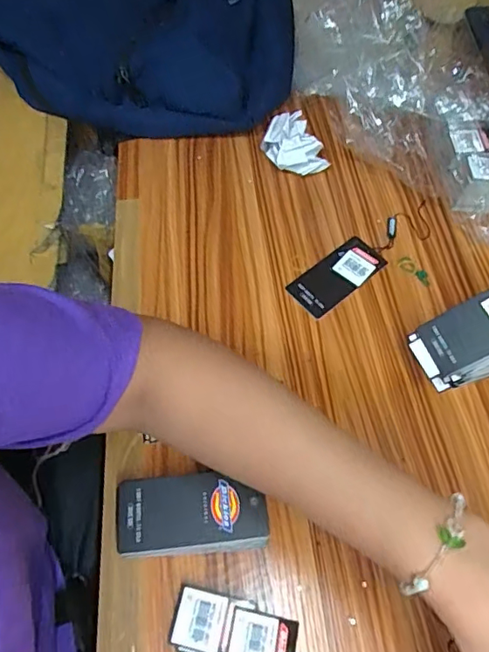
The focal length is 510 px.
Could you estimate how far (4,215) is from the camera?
56.9 cm

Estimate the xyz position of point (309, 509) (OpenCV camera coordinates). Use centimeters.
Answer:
(3.5, 9.9, 28.4)

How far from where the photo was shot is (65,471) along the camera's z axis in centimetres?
53.6

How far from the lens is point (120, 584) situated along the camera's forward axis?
392mm

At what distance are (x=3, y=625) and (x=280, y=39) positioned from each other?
70.9 centimetres

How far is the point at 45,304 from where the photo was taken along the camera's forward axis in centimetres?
27.3

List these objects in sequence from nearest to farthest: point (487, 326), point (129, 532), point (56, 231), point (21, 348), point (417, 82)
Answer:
point (21, 348), point (129, 532), point (487, 326), point (56, 231), point (417, 82)

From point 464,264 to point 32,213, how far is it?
49.1cm

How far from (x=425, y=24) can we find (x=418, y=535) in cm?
62.6

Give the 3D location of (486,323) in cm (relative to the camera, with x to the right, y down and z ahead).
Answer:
(20.4, -0.3, 42.9)

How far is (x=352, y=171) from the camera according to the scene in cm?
60.5

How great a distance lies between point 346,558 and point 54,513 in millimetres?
296

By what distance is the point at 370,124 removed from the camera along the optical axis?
52.3 centimetres

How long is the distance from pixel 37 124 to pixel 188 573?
1.770ft

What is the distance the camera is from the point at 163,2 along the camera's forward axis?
0.70m

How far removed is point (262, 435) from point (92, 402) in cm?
9.2

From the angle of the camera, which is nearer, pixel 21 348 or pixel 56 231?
pixel 21 348

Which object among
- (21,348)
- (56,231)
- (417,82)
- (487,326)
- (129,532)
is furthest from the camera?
(417,82)

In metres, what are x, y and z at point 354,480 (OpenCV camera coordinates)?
(0.058, 0.081, 0.275)

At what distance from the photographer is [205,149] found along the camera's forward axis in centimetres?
61.0

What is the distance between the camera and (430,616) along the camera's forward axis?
1.275ft

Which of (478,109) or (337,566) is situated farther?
(478,109)

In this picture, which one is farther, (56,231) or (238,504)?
(56,231)
